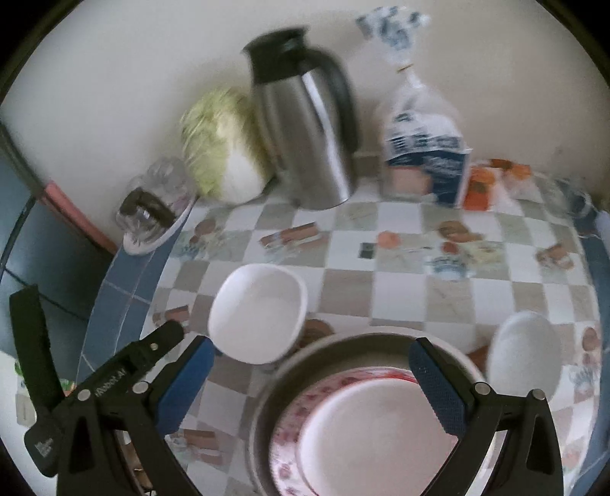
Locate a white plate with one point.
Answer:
(374, 431)

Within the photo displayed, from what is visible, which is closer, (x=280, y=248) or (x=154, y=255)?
(x=280, y=248)

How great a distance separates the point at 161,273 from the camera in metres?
0.398

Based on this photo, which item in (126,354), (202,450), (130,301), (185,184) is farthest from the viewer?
(185,184)

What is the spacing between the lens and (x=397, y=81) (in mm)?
274

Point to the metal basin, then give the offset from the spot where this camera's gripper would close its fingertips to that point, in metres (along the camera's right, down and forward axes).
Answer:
(343,343), offset (0.030, 0.031, 0.075)

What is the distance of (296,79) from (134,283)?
0.500 m

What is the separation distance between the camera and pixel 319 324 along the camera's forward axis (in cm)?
28.2

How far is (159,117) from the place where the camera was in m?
0.393

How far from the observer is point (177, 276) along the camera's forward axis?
38.3 cm

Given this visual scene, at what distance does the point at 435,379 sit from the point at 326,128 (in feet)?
0.978

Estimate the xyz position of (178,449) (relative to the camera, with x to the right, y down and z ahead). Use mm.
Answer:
(-194, 266, 227)

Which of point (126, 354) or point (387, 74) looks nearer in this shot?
point (126, 354)

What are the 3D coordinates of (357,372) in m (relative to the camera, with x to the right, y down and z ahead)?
(0.043, 0.092, 0.191)

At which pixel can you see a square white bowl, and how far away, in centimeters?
(259, 309), 30.7 centimeters

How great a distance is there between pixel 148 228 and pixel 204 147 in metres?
0.275

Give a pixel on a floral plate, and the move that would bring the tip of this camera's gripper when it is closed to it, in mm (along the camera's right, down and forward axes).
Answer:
(289, 431), offset (-20, 115, 51)

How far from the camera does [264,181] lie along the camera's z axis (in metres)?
0.389

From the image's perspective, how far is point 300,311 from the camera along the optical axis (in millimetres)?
230

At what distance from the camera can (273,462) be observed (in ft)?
0.522

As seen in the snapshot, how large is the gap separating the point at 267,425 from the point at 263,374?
0.090 m
